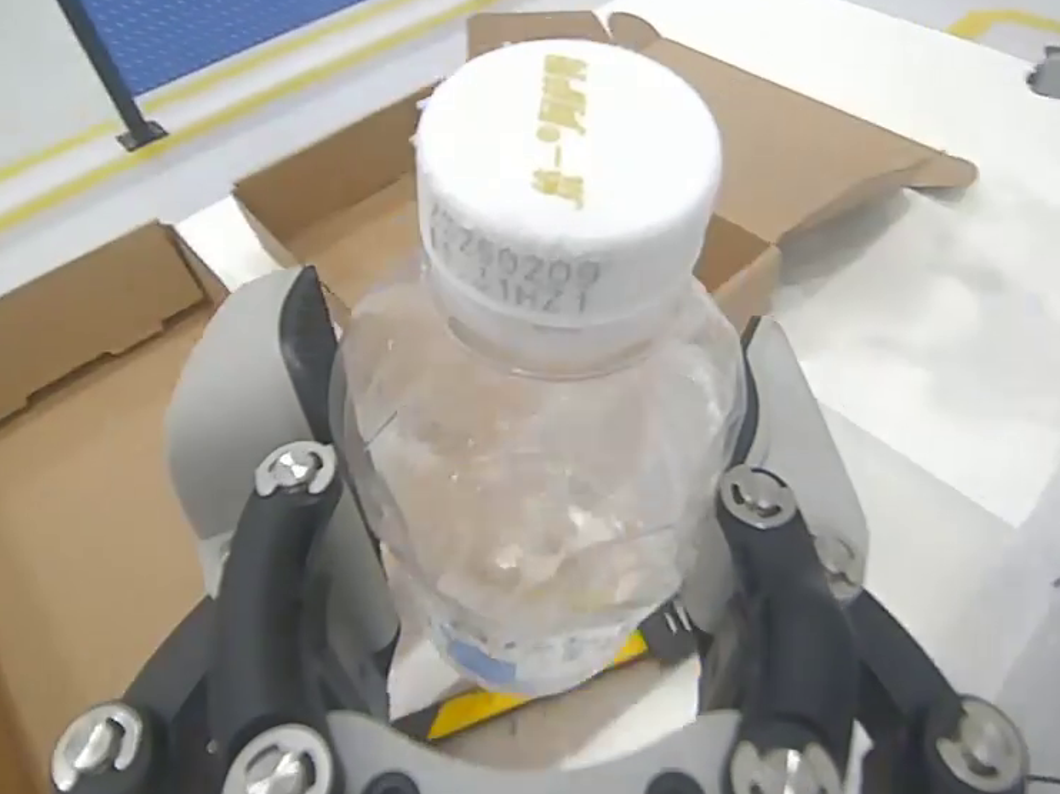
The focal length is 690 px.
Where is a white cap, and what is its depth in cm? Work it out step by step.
Location: (567, 164)
Edge pixels: (417, 189), (718, 180)
Size in pixels = √((718 − 417)² + (189 − 180)²) = 301 px
Actual size ≈ 3.4 cm
Depth = focal length × actual size ÷ size in pixels = 690 × 3.4 ÷ 301 = 7.8 cm
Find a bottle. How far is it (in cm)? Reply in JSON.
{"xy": [536, 400], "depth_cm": 9.2}
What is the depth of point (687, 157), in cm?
7.8
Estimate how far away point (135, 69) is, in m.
2.149
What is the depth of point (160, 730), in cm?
7.3
